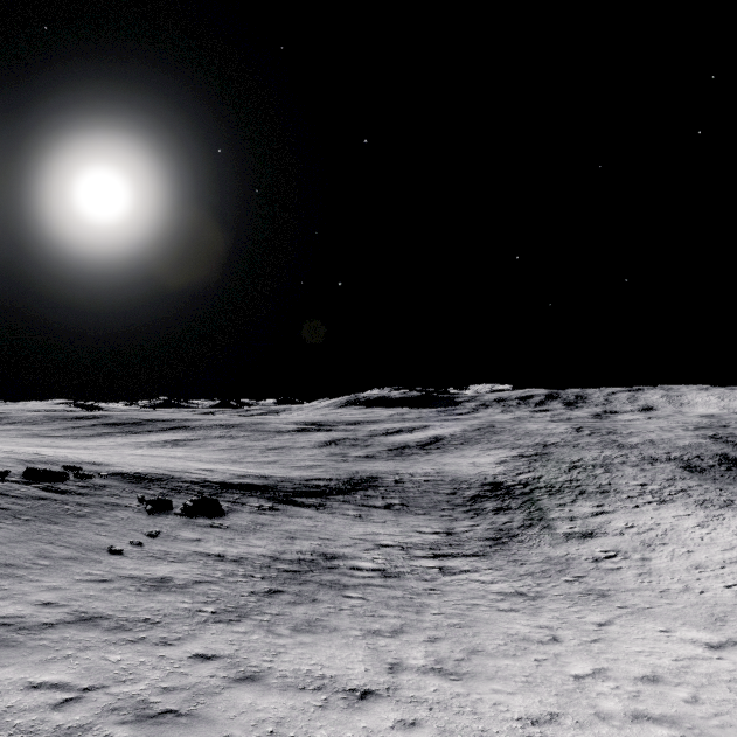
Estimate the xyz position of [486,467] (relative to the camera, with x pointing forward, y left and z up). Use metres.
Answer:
(47.06, -14.87, -12.74)

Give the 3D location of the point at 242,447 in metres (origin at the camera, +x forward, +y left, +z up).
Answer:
(61.30, 20.70, -13.32)

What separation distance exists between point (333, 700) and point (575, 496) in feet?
110

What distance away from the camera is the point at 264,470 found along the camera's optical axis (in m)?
39.7

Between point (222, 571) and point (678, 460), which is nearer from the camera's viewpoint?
point (222, 571)

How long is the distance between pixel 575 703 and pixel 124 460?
34333 mm

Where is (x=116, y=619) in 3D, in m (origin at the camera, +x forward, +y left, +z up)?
(8.49, 5.74, -5.75)

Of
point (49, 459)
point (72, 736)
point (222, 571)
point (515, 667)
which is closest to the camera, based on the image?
point (72, 736)

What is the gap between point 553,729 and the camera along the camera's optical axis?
21.9 feet

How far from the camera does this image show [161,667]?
6921 mm

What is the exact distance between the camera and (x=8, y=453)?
977 inches

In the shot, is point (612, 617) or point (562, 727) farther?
point (612, 617)

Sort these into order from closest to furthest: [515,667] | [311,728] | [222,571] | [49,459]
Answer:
[311,728], [515,667], [222,571], [49,459]

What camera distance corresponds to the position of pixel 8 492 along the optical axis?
16959 mm

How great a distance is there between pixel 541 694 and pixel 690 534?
2317cm

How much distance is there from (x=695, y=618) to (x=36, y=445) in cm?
7320

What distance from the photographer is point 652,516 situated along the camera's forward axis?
90.1 feet

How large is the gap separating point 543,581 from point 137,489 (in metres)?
22.9

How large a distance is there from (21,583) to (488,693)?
11.5m

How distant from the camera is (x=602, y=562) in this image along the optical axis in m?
19.8

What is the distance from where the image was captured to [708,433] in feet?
206

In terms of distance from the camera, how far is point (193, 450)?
5690cm

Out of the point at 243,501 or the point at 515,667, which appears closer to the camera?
the point at 515,667
